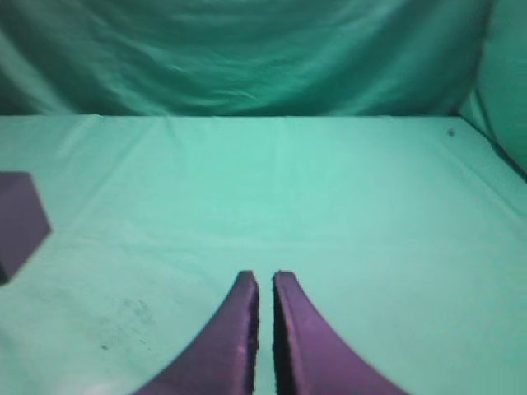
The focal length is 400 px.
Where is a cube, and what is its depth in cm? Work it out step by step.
Position in the image: (20, 216)
Endpoints: (25, 173), (25, 262)
Apparent size = 262 - 173 = 89 px
Actual size: about 9.0 cm
Distance from the camera = focal length * actual size / apparent size = 400 * 9.0 / 89 = 40.4 cm
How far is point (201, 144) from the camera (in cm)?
63.6
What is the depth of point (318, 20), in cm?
66.1
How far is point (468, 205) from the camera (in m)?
0.469
